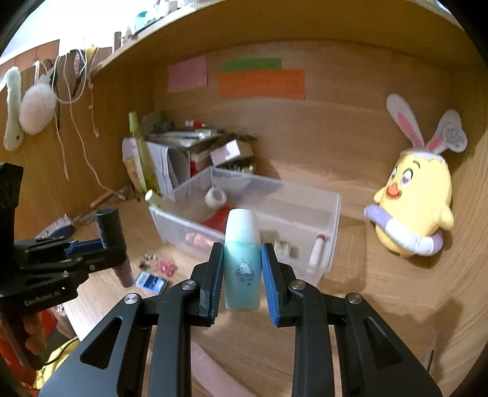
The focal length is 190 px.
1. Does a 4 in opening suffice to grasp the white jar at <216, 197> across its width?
Yes
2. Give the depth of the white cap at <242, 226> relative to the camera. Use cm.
13.1 cm
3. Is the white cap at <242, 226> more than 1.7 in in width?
No
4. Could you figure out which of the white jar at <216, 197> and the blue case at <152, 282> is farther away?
The white jar
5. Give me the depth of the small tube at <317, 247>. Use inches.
10.3 in
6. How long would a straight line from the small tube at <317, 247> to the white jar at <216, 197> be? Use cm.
21.0 cm
